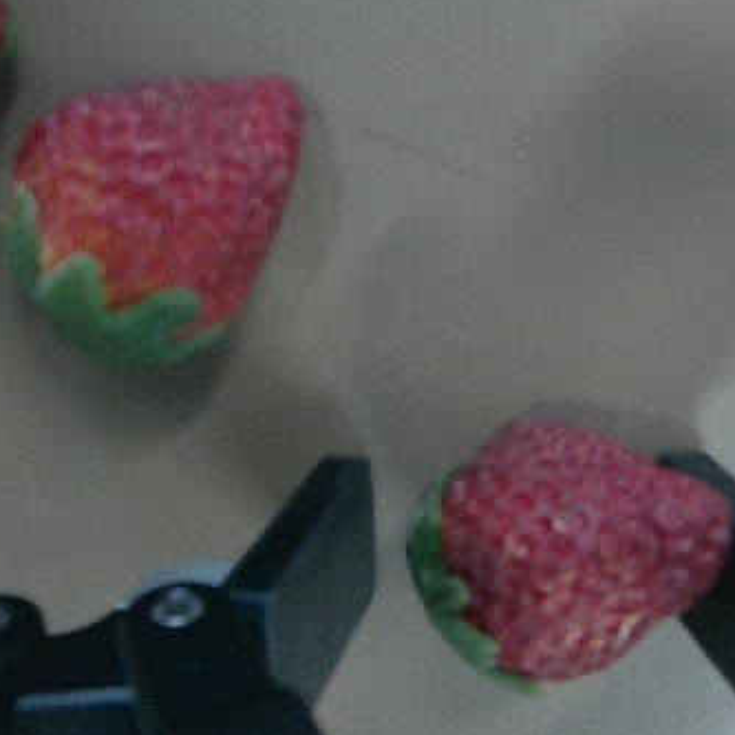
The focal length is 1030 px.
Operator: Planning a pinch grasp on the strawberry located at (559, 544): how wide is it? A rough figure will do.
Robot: roughly 0.03 m
